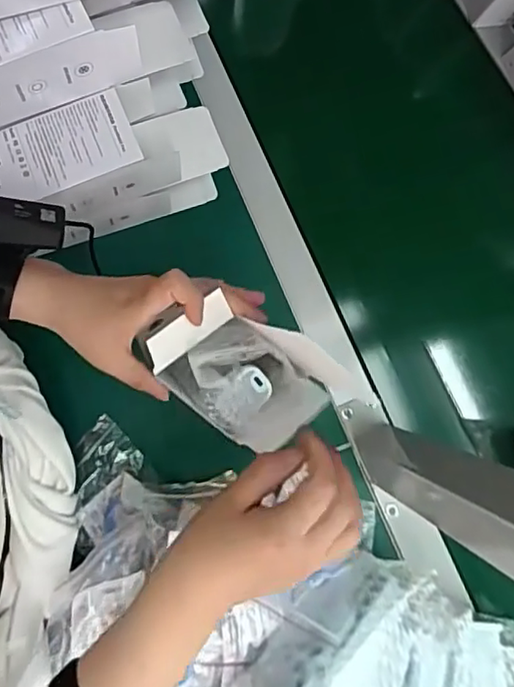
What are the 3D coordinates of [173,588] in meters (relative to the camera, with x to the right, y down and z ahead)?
(-0.053, 0.122, 0.383)

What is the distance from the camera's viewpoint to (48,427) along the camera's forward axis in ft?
1.480

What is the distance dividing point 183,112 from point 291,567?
368mm

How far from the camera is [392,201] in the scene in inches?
45.34

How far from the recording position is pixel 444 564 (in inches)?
22.81

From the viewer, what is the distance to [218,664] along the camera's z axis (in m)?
0.519

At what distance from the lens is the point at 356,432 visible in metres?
0.591

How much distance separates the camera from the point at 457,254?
3.850ft

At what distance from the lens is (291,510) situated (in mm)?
371

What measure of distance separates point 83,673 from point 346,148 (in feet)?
3.259

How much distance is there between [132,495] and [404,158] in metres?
0.847

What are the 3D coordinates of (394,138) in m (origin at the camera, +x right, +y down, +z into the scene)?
(0.280, -0.430, 1.075)

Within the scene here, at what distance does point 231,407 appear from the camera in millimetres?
413

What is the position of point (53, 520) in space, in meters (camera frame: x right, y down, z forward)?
(-0.150, 0.110, 0.449)

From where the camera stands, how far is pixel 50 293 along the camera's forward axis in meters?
0.378

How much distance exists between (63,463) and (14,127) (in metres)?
0.264

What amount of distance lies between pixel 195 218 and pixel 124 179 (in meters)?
0.145
